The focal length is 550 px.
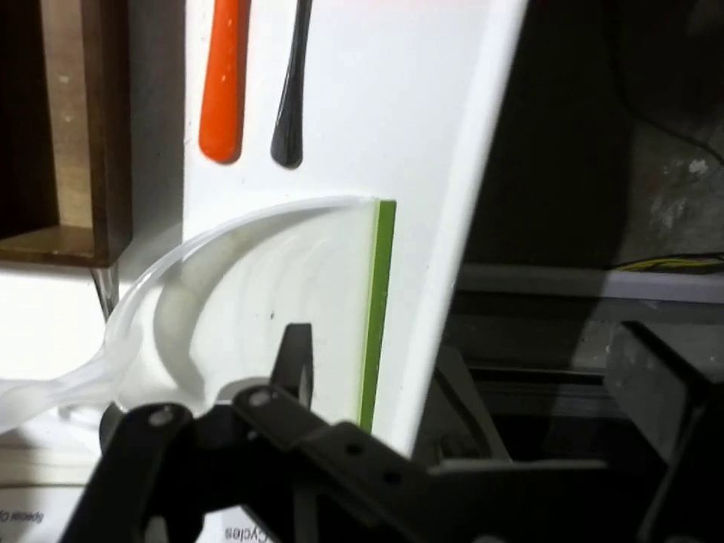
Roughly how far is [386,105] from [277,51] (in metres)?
0.07

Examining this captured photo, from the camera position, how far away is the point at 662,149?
4.315 feet

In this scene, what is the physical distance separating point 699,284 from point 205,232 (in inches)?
57.52

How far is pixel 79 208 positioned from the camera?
1.146 ft

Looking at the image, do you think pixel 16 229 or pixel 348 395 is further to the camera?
pixel 348 395

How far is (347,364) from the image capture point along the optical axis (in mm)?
423

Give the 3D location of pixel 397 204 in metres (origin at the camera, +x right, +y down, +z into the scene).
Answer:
(0.024, -0.046, 0.378)

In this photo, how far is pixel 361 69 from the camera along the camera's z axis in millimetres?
346

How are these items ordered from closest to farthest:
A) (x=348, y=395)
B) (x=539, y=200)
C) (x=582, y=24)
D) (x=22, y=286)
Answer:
(x=22, y=286), (x=348, y=395), (x=582, y=24), (x=539, y=200)

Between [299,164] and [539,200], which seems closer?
[299,164]

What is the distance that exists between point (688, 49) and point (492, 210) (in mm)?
539

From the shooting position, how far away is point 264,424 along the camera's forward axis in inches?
4.19

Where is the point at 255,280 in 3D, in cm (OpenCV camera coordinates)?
(-7.6, 0.7, 39.1)

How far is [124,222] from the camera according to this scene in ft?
1.13

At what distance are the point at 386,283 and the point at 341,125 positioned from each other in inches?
4.54

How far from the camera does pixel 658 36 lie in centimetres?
120.4

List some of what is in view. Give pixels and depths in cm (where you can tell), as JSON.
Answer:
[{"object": "clear scoop", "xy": [280, 272]}, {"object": "grey spoon", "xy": [289, 113], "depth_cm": 35.0}, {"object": "orange spoon", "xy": [222, 113], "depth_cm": 34.0}]

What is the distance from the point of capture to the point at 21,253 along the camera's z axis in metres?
0.32
